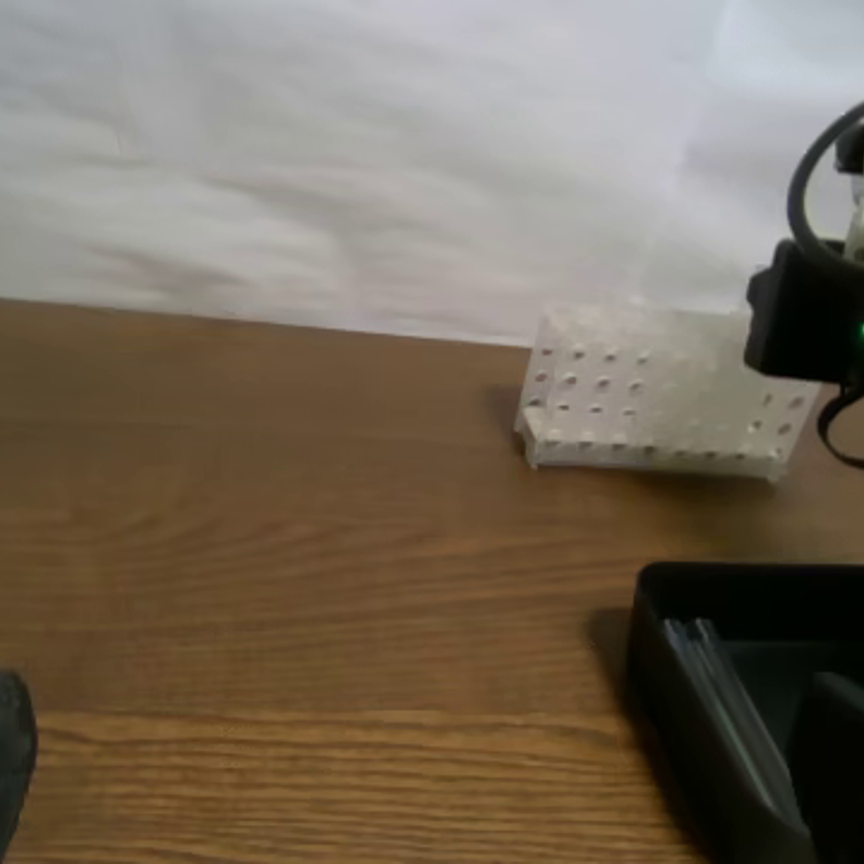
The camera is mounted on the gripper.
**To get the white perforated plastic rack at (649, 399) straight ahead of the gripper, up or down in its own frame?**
down

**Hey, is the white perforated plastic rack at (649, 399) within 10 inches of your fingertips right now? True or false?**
false

